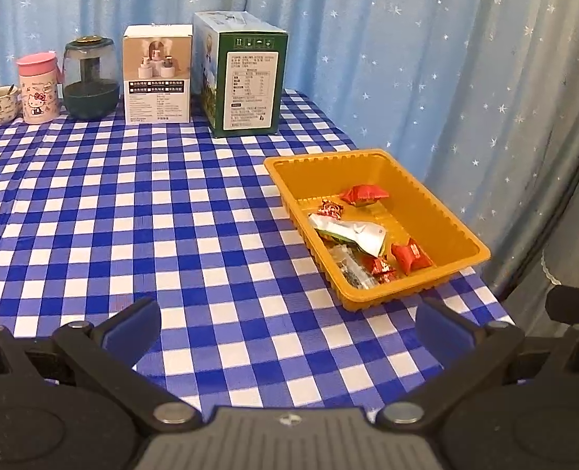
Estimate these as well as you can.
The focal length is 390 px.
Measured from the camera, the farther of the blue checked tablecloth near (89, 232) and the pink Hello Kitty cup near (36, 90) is the pink Hello Kitty cup.
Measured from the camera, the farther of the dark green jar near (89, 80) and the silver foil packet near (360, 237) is the dark green jar.
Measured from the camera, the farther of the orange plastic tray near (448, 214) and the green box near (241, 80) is the green box.
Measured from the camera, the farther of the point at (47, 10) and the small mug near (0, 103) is the point at (47, 10).
